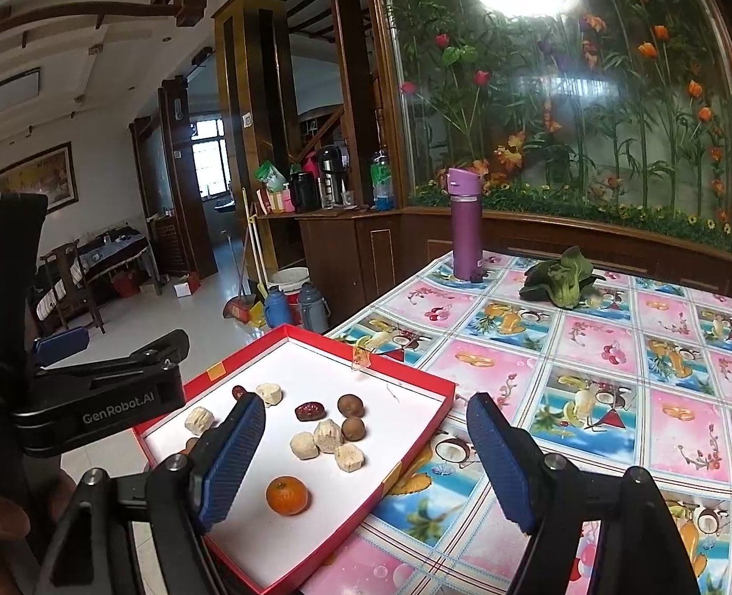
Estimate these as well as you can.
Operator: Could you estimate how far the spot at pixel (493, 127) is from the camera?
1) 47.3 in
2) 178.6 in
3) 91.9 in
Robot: 1) 47.3 in
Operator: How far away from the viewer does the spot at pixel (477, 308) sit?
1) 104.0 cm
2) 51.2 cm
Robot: 2) 51.2 cm
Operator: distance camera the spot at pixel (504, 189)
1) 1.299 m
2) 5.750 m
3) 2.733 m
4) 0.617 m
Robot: 1) 1.299 m
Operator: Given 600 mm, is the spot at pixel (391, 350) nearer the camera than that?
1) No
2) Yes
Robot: 2) Yes
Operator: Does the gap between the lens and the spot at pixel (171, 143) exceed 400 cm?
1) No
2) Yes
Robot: 1) No
